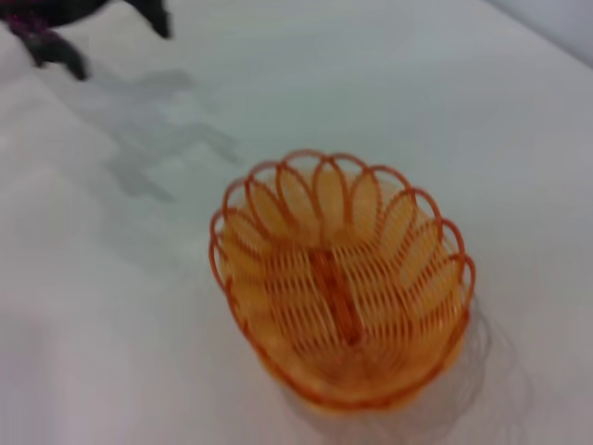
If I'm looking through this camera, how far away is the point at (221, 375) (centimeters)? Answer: About 29.7 centimeters
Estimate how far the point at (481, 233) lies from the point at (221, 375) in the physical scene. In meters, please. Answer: About 0.180 meters
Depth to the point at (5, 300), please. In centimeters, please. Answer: About 33.2 centimeters
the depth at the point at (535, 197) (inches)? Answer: About 14.7 inches
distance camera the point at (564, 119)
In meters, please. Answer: About 0.425 meters
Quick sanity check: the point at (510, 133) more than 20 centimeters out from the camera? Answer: Yes
